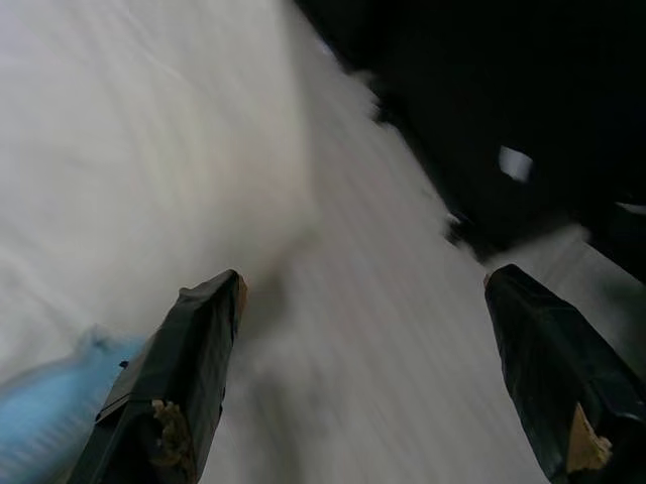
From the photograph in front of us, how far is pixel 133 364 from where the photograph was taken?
0.07 m

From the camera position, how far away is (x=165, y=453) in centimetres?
6.5

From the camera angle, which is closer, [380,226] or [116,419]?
[116,419]

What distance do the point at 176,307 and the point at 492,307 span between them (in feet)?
0.24

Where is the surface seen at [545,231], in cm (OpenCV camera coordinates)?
(43.3, -1.0, 80.0)

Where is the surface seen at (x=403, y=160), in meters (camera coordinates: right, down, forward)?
(0.173, -0.167, 0.904)

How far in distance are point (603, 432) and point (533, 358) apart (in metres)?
0.02

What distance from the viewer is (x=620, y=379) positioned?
6.3cm

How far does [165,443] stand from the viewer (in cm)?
6.5

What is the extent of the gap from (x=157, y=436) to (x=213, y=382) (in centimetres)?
1.8

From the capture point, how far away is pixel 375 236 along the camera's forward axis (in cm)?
83.5

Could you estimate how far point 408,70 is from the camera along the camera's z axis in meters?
0.86

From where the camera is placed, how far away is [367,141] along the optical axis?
35.60 inches

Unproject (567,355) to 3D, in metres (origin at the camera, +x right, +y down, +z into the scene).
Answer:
(0.041, 0.020, 0.070)

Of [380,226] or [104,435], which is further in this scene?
[380,226]

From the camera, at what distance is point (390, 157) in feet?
2.96

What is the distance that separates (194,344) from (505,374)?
6.8cm

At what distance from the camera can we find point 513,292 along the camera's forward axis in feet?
0.29
